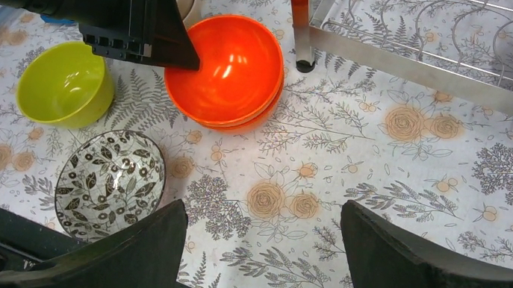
what sideways move puts the gripper in line with the speckled bowl @ 110,183? Answer in centimeters. Round it. Number only. Count right as positive.
Answer: -17
How far forward is the lime-green bowl @ 66,83, measured from the fingertips along where the gripper points? Answer in centimeters. Round it. Number only.
Answer: 27
Tell me how much farther the gripper must advance to line up with the rack @ 464,64. Answer in centimeters. Round it. Number only.
Answer: 24
Give the horizontal offset in the image from the fingertips to the lime-green bowl @ 66,83. Answer in centimeters. Round it. Number only. Use signs: + is right.
Answer: -26
For this frame, decide whether the end effector is aligned with the orange bowl @ 222,94 to within 5 centimetres.
Answer: no
Is the rack @ 464,64 left or right of the robot hand?
Answer: right
